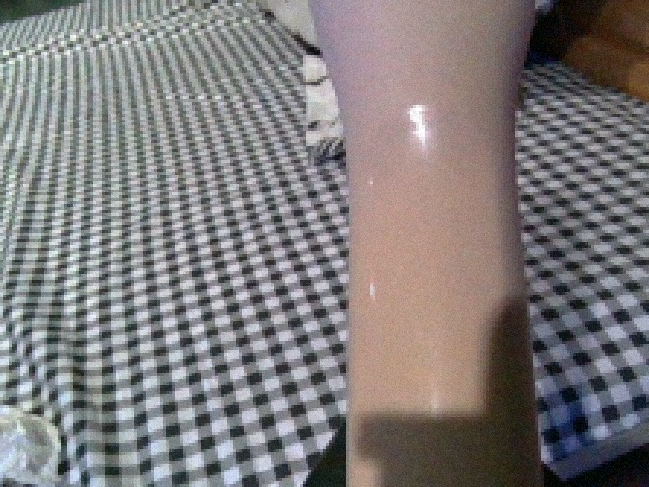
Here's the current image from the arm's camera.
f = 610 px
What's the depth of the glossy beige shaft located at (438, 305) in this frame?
7.0 cm.
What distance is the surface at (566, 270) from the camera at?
45.0 cm.
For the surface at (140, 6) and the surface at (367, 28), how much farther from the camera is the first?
136.2 cm.
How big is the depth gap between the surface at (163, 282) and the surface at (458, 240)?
47.9 cm.
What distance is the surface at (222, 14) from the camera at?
124.5 cm.
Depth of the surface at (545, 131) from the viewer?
62.6 cm.
